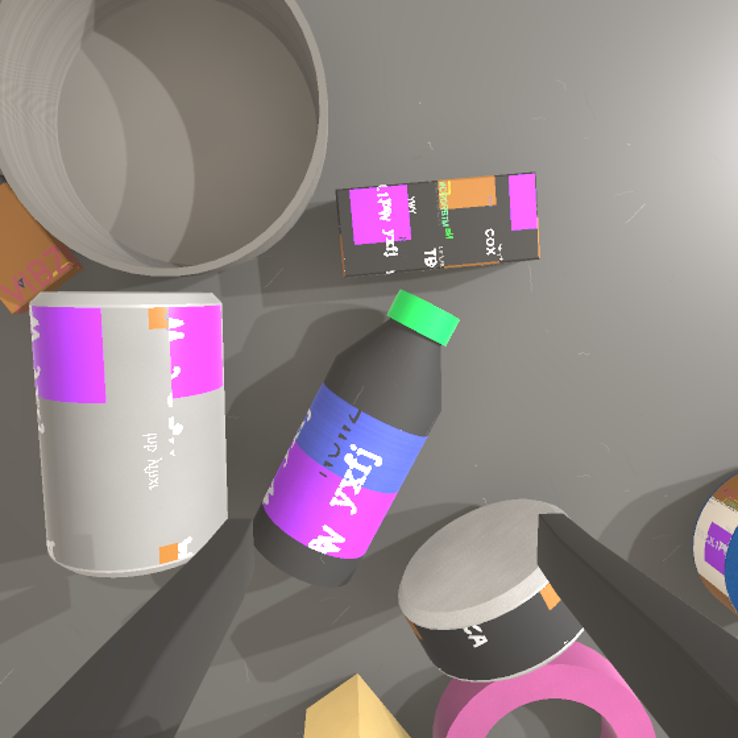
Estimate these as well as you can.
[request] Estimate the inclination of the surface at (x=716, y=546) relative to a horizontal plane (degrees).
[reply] 90
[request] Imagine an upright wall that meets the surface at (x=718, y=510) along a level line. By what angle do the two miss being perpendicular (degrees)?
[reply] 90
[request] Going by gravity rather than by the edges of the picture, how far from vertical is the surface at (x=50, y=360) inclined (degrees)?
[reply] 59
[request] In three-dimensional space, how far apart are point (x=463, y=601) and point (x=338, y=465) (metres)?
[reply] 0.073
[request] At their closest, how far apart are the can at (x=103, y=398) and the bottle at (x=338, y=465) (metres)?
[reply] 0.010
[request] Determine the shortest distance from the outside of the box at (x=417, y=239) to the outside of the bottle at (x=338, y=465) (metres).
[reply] 0.007
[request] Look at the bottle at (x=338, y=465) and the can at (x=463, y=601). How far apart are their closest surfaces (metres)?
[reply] 0.021
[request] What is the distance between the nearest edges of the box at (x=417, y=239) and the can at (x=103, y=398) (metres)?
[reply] 0.054
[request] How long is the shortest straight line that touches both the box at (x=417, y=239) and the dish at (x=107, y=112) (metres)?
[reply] 0.008
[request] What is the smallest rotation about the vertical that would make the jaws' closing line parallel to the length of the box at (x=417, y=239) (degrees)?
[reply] 5
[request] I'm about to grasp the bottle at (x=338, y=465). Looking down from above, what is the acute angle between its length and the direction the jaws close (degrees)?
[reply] 62
